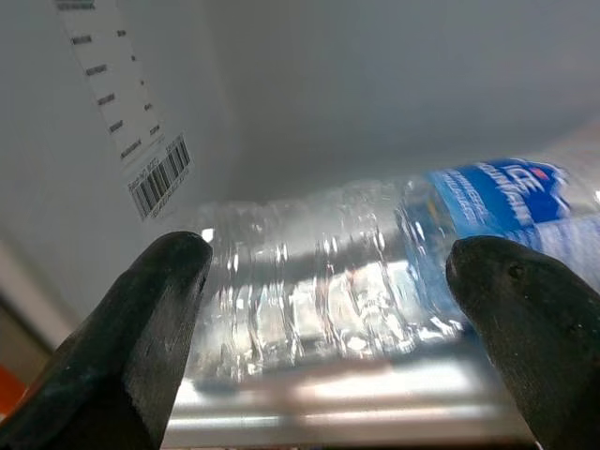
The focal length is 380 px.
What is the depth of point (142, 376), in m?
0.064
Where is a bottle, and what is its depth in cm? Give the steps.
Pixel: (328, 276)
Edges: (377, 181), (406, 352)
Apparent span = √((406 − 377)² + (352 − 181)²) = 173 px
True span ≈ 6.7 cm
Depth = focal length × true span ÷ apparent span = 380 × 6.7 ÷ 173 = 14.7 cm
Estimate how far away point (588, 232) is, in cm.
10.8
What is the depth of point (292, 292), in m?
0.141
